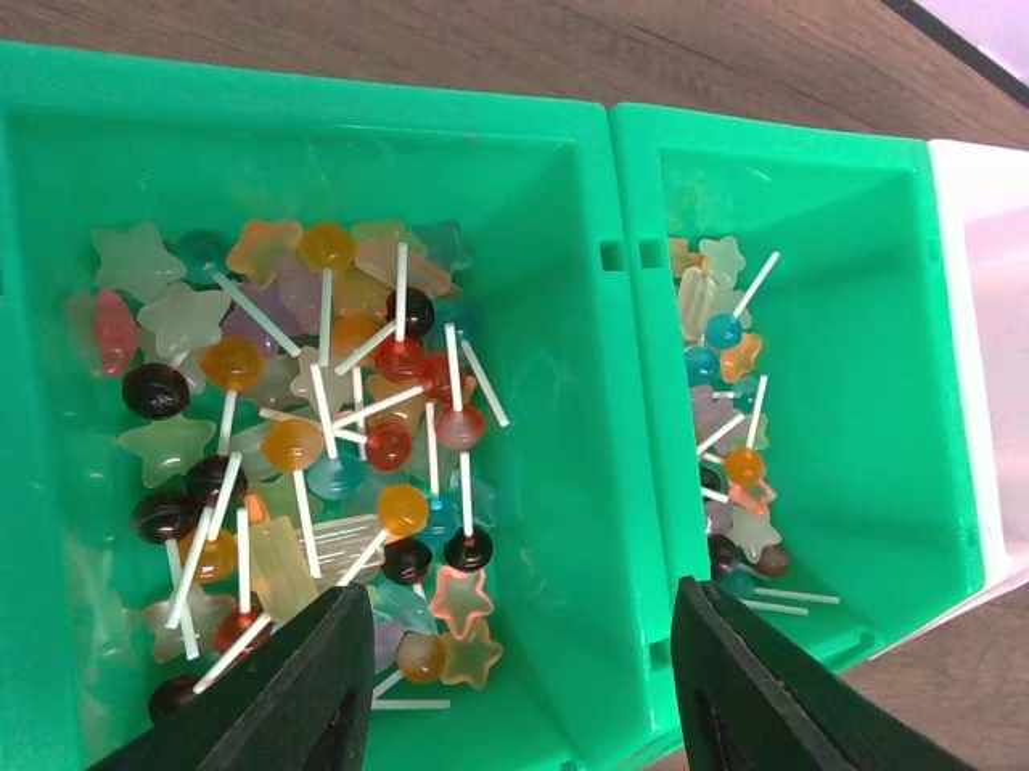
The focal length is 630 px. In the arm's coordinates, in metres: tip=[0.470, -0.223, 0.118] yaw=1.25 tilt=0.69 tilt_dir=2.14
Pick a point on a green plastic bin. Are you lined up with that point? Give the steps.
Green plastic bin: pixel (870, 474)
Spot straight below the gripper: (379, 541)
Gap right in the picture ~ 0.159 m
Gap up in the picture ~ 0.015 m
Picture right, in the arm's axes = (cos(yaw), sin(yaw)) = (cos(1.25), sin(1.25)) = (0.315, 0.949)
Picture up, in the arm's axes = (-sin(yaw), cos(yaw)) = (-0.949, 0.315)
Move = gap right * picture right + gap up * picture up = 0.159 * (0.315, 0.949) + 0.015 * (-0.949, 0.315) = (0.036, 0.156) m
Target = tip + move = (0.470, -0.223) + (0.036, 0.156) = (0.506, -0.067) m
Length of the move = sqrt(0.036**2 + 0.156**2) = 0.160 m
Lined up (within 0.02 m)? 0.160 >= 0.02, so no
